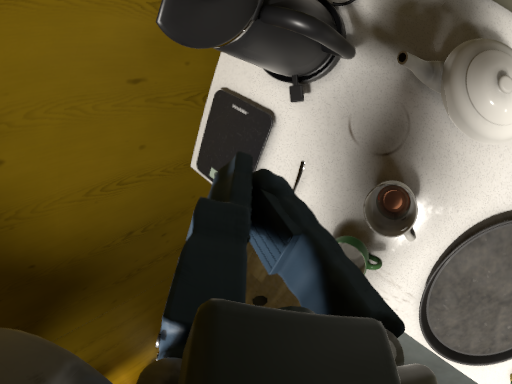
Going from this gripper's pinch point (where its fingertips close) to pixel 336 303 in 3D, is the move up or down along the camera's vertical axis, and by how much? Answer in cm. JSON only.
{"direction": "down", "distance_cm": 5.0}

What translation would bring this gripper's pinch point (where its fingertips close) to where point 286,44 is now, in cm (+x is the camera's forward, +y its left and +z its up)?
(14.0, -4.6, 18.5)

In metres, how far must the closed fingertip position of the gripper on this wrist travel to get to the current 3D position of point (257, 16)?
0.191

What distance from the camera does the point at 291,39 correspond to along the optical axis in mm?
286

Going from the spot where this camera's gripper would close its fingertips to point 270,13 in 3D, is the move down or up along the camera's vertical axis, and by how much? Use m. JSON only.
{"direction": "up", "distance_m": 0.180}

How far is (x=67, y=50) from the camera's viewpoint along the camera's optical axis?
16.47 inches

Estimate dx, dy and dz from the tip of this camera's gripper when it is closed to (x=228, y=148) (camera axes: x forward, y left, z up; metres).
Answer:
(0.407, 0.056, 0.089)

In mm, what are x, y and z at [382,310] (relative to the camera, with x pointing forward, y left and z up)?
(76, -45, -42)

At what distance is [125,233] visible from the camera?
971mm

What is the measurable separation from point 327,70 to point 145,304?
66.08 inches

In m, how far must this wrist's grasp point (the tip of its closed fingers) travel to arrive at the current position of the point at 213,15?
0.159

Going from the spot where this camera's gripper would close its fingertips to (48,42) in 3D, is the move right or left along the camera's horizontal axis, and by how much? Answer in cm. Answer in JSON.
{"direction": "left", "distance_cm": 47.0}

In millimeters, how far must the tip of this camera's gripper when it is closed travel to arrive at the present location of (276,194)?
37

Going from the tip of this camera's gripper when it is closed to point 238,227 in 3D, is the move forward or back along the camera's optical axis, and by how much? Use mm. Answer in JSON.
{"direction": "back", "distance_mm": 65}

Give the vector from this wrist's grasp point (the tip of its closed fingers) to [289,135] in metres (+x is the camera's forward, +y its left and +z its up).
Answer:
(0.329, -0.071, 0.102)

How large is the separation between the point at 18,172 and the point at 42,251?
1.090 feet

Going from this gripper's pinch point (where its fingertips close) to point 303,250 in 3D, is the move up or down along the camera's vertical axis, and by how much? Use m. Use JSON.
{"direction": "down", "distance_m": 0.032}

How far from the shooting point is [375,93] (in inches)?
14.18

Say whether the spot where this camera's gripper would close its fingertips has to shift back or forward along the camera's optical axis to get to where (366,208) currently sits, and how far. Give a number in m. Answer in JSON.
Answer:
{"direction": "forward", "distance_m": 0.221}

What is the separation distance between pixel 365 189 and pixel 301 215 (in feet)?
1.162
